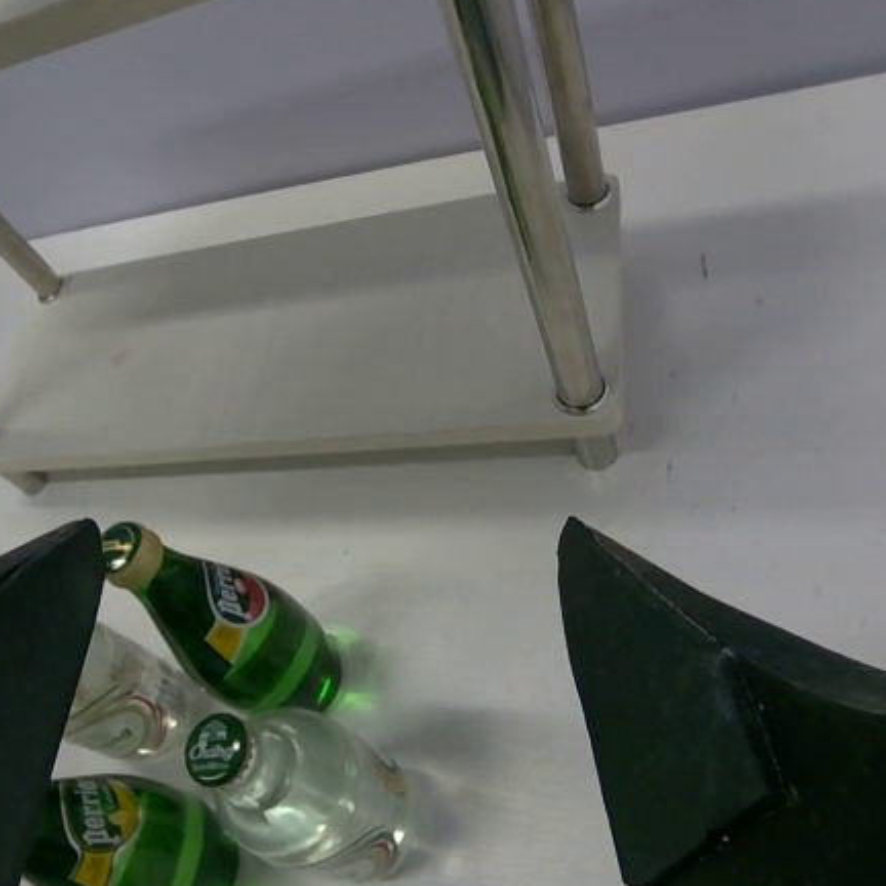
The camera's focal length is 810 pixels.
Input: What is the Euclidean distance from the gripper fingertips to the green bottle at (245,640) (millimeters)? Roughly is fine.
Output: 264
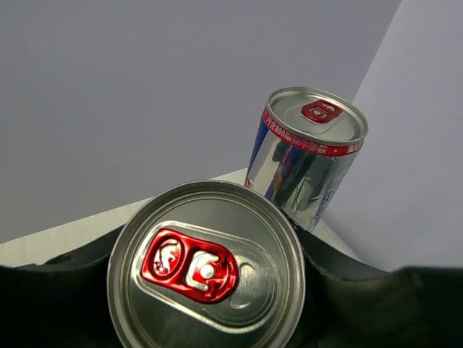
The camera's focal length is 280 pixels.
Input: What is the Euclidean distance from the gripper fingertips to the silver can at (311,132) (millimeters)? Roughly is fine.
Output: 60
